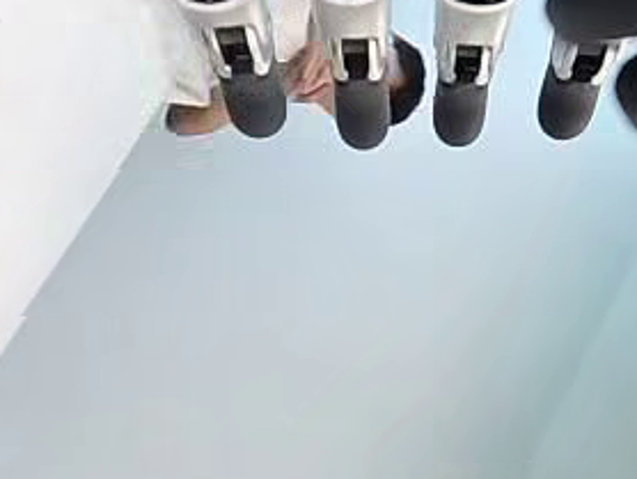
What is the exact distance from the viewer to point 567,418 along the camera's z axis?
1662 mm

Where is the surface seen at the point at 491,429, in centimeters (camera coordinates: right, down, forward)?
(40.7, 44.0, 163.7)

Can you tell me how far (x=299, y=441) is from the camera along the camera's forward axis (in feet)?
5.163

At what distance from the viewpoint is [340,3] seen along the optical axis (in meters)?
0.140

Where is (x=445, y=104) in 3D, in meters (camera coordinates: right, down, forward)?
(0.037, -0.039, 0.195)

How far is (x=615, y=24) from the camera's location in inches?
2.60

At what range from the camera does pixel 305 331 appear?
5.114 ft

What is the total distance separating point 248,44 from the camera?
5.62 inches

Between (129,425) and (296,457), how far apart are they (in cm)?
34.0

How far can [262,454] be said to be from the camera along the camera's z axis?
61.61 inches

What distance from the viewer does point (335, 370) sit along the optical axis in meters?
1.575

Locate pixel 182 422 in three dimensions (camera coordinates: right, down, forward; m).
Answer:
(-0.258, 0.359, 1.536)

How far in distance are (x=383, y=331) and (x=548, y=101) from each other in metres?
1.414

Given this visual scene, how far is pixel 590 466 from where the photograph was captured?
167.7cm
